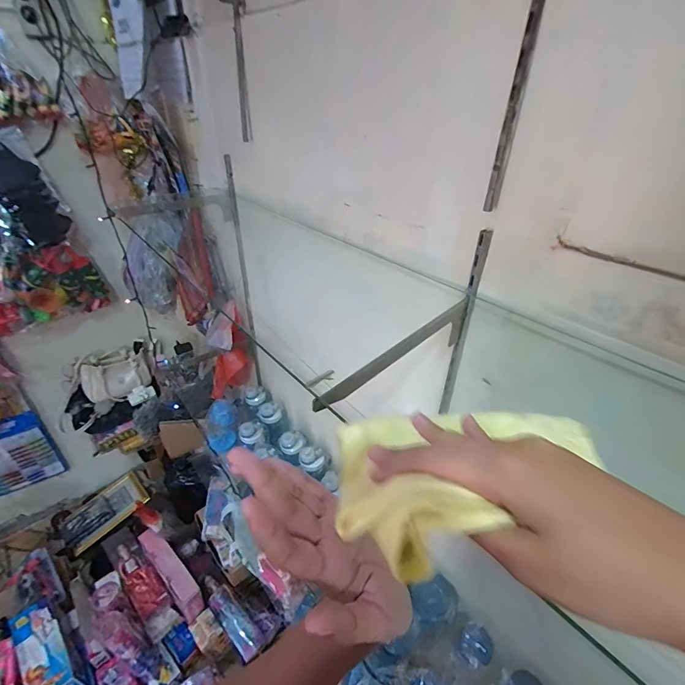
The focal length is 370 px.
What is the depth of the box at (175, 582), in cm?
116.6
